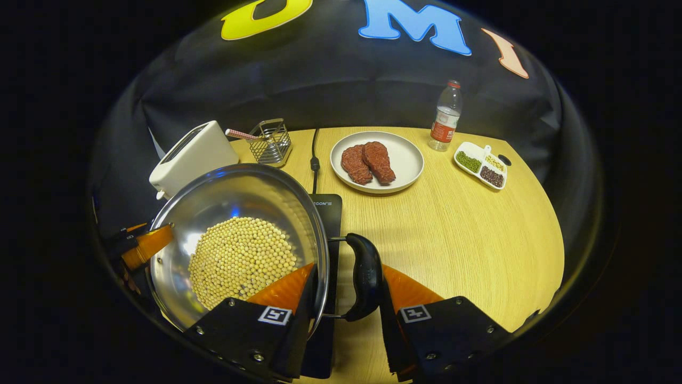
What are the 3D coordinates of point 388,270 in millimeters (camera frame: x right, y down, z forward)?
(35, 65, 117)

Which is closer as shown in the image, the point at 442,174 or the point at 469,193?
the point at 469,193

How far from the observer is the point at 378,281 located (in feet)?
0.335

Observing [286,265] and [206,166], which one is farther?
[206,166]

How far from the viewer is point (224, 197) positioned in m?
0.200

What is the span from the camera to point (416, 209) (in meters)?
0.296

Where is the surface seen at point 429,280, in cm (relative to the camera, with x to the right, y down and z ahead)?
(13.4, 14.8, 20.9)

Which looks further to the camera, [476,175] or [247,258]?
[476,175]

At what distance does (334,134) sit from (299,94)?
178 millimetres

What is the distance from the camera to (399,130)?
1.553 ft

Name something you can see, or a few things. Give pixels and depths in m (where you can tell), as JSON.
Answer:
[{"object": "pot", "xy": [240, 194], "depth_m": 0.201}, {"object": "power cable", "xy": [315, 166]}, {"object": "cooktop", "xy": [330, 214], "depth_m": 0.247}, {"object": "water bottle", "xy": [445, 116]}, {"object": "divided dish", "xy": [479, 164], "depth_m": 0.333}]

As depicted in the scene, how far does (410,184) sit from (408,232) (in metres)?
0.104

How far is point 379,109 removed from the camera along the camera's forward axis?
447mm

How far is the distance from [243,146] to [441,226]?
1.976 feet

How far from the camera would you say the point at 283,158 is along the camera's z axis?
38.1cm

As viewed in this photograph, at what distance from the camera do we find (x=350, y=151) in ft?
1.232

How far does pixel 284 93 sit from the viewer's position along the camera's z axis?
0.389m

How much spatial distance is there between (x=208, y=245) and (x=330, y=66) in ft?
1.696
